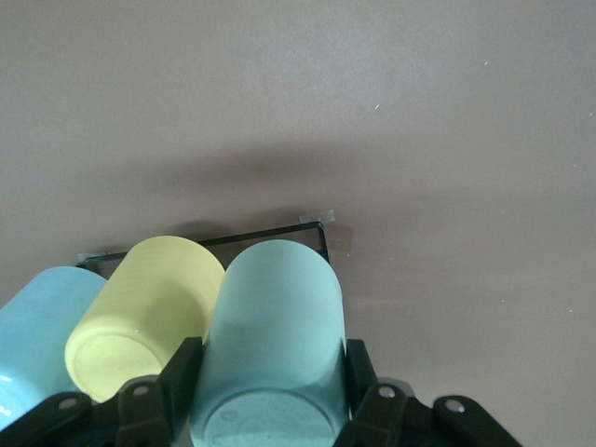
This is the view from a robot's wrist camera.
Guess how far point [530, 394] is from the lens.
=> Point [530, 394] is at a depth of 37.8 centimeters.
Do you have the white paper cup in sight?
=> No
depth from camera for point [41, 421]
=> The range from the camera to point [41, 421] is 9.8 centimeters.
is there a mint cup here
=> Yes
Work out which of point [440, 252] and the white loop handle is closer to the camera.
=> I don't see the white loop handle anywhere in the frame.
